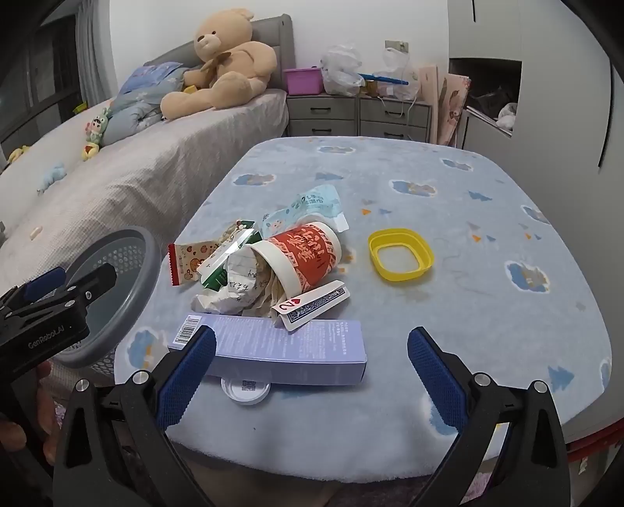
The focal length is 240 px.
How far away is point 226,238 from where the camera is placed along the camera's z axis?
28.7 cm

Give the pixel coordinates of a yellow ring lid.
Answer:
(402, 254)

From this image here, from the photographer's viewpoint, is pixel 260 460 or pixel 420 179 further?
pixel 420 179

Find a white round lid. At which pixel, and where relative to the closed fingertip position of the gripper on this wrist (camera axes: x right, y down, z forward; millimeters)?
(246, 390), offset (-54, 67, 38)

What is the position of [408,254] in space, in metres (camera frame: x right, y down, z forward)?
(0.115, -0.008, 0.271)

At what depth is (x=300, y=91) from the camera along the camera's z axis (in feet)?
4.086

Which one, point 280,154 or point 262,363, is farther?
point 280,154

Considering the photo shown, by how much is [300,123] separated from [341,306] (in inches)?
59.37

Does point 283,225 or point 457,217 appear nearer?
point 283,225

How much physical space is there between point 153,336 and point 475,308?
0.347 metres

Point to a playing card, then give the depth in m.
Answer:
(312,304), 0.192 m

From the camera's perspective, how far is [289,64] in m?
1.283

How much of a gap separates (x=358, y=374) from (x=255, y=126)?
1.151m

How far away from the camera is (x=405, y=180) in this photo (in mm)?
400

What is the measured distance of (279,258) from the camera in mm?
190

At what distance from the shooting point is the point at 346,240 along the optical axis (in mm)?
294

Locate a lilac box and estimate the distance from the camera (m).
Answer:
(281,347), 0.160 m

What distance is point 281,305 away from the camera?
0.177m

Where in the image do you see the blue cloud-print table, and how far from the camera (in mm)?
(449, 218), 317 mm

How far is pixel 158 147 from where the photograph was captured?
1.792 ft

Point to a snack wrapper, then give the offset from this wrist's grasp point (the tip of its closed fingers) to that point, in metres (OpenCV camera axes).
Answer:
(191, 261), offset (-0.142, -0.036, 0.125)

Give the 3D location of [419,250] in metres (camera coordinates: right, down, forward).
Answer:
(0.128, -0.013, 0.267)

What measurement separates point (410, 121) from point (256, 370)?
1591mm
